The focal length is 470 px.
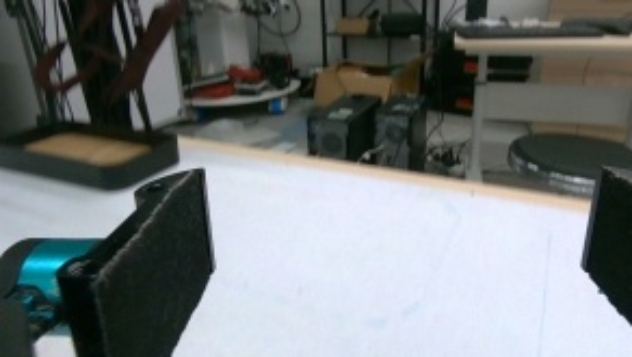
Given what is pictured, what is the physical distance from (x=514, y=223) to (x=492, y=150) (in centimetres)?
213.5

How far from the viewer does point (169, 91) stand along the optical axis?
267.6 centimetres

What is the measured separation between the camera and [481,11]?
1764 millimetres

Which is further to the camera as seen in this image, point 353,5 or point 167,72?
point 353,5

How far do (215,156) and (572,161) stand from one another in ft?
2.821

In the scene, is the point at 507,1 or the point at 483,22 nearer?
the point at 483,22

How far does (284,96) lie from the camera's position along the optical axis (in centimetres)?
332.5

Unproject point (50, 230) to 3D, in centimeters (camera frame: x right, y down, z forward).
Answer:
(-22.0, 4.3, 40.6)

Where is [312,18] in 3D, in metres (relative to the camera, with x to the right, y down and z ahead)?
(-0.019, -1.215, 3.562)

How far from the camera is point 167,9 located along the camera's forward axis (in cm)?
45.2

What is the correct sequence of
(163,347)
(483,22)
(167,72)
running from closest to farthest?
(163,347)
(483,22)
(167,72)

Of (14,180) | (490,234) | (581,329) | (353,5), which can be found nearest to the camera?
(581,329)

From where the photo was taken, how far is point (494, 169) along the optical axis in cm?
212.5

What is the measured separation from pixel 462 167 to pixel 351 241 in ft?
6.134

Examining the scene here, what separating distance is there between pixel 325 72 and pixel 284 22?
0.942 meters

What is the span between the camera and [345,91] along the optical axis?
287.0cm

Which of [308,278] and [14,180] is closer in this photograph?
[308,278]

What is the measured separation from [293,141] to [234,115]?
71.5 cm

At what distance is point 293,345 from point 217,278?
86 millimetres

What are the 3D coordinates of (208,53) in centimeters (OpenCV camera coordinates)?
(-75.8, -89.7, 340.6)

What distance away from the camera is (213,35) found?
3336 millimetres

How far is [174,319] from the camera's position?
0.282ft

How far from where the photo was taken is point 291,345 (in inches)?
10.49
